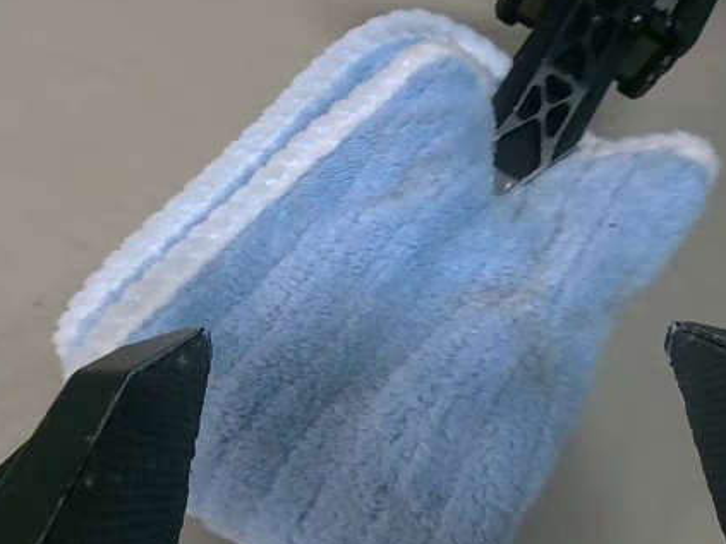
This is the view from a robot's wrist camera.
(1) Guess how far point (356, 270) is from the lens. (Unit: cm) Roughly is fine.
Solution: 16 centimetres
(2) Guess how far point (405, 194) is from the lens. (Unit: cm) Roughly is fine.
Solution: 17 centimetres
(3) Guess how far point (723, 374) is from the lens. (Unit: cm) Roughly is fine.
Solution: 9 centimetres
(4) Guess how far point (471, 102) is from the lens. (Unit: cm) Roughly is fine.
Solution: 18 centimetres
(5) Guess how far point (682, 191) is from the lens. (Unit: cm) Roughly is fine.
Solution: 16 centimetres
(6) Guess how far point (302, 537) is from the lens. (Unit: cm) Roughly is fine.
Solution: 14 centimetres
